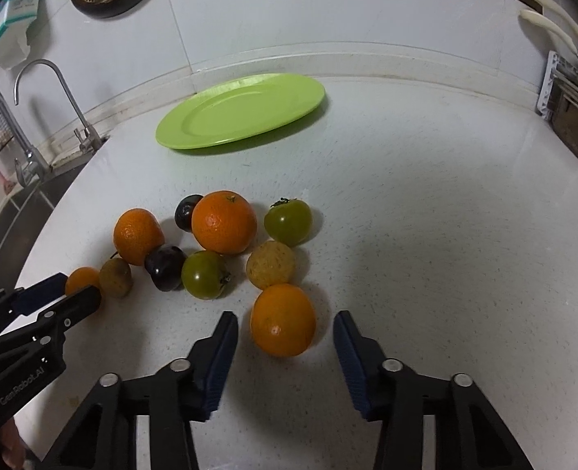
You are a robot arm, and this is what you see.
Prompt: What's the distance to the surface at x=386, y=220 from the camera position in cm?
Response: 16.0 cm.

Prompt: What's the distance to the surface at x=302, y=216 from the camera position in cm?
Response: 14.4 cm.

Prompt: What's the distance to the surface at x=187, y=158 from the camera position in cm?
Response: 24.5 cm.

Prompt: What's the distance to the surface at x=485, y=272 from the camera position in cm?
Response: 12.5 cm.

